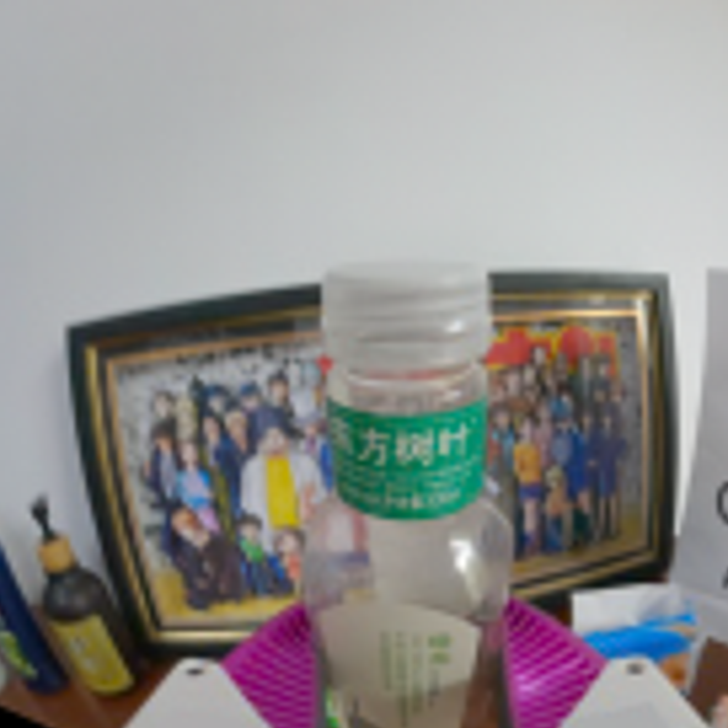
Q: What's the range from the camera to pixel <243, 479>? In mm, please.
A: 402 mm
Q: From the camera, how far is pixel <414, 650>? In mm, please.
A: 90 mm
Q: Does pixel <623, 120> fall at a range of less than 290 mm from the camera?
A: Nope
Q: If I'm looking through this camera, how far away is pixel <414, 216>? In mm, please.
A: 445 mm
